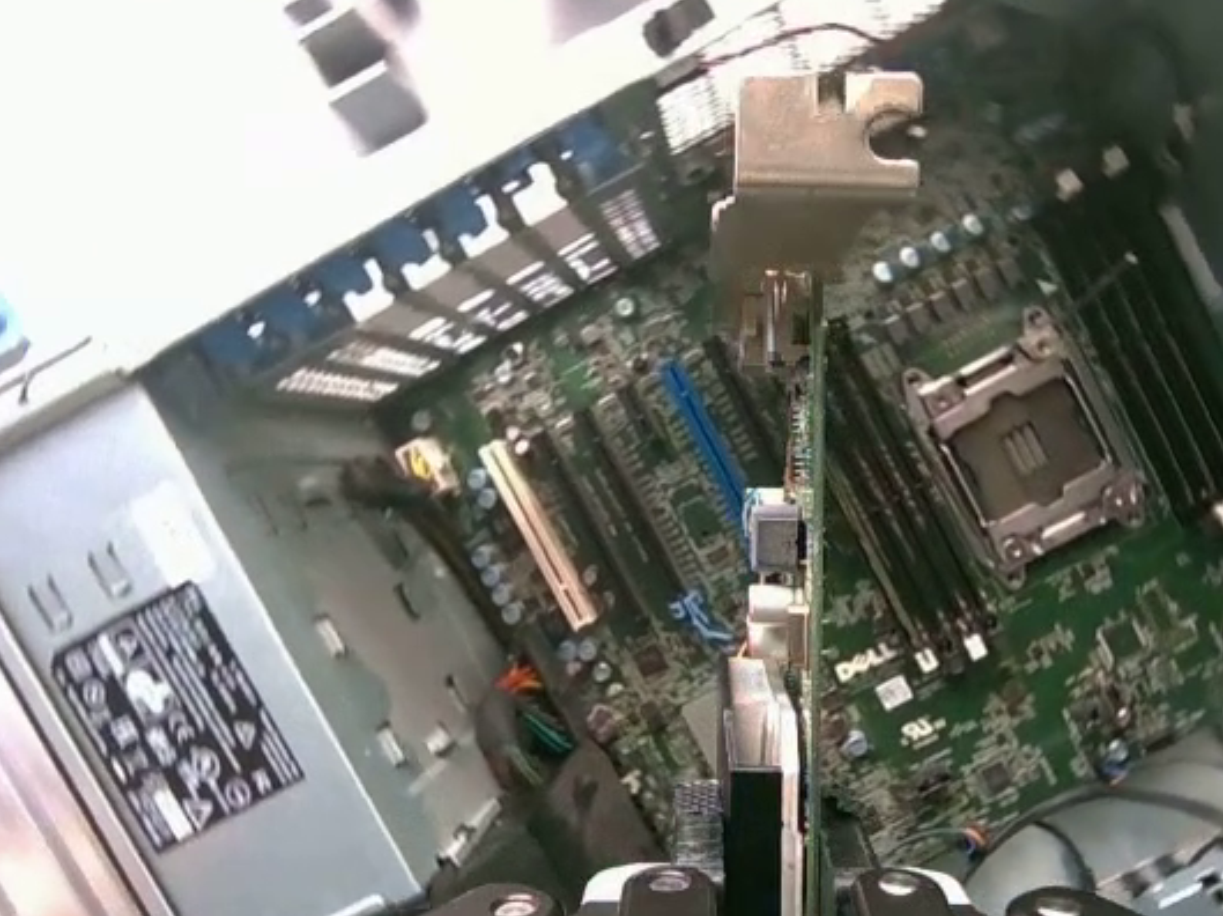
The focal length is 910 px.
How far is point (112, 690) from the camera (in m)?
0.25
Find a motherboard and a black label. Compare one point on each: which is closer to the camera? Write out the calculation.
Motherboard: at (1073, 565), depth: about 38.3 cm
Black label: at (183, 739), depth: about 25.3 cm
Comparison: 25.3 < 38.3
Closer to the camera: black label
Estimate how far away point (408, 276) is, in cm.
27.7
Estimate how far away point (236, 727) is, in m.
0.25
